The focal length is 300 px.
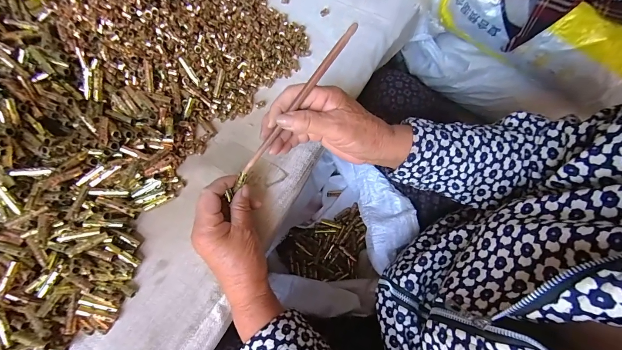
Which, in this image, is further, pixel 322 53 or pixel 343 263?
pixel 343 263

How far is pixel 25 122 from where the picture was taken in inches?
14.05

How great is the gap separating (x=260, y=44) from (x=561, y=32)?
17.41 inches

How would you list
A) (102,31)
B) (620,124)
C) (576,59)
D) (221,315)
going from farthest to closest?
1. (576,59)
2. (102,31)
3. (221,315)
4. (620,124)

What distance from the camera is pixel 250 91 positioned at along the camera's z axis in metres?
0.43

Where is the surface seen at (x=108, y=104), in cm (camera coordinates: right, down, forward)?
(-26.5, -9.3, 39.7)

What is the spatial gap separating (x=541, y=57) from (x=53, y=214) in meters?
0.70

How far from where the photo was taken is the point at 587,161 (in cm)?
24.1

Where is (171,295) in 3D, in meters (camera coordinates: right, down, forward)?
(-0.155, 0.134, 0.336)

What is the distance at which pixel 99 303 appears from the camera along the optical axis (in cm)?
32.1

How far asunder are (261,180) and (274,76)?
0.521 feet

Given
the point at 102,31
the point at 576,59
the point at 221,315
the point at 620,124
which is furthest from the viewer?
the point at 576,59

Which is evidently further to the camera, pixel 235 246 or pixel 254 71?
pixel 254 71

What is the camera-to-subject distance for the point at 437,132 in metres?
0.32

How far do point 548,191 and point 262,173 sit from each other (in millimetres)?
304

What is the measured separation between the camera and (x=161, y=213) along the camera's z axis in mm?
373

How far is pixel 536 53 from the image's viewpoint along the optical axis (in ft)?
1.57

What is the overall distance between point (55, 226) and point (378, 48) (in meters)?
0.48

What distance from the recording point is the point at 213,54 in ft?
1.36

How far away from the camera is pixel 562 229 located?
0.718ft

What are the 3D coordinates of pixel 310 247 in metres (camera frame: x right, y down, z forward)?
(0.000, 0.142, 0.589)

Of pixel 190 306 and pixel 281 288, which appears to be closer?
pixel 190 306

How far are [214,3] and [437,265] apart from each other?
0.45 m
